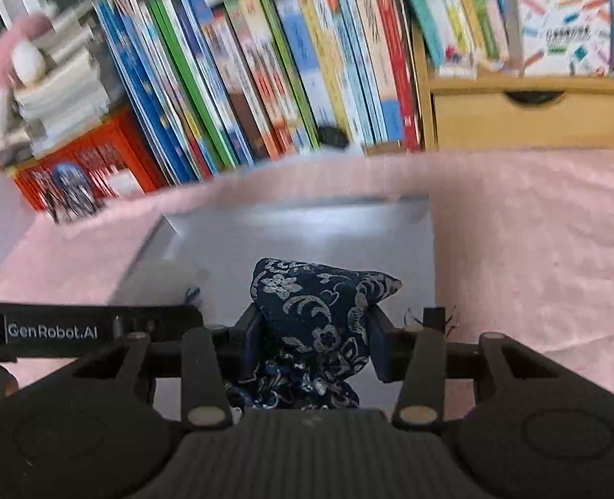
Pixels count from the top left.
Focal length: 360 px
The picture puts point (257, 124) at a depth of 45.2 centimetres.
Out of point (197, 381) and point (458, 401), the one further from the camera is point (458, 401).
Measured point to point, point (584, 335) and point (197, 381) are 27.2 centimetres apart.
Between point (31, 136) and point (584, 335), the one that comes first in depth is point (584, 335).
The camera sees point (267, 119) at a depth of 44.9 centimetres.
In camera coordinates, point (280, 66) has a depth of 39.2 centimetres.
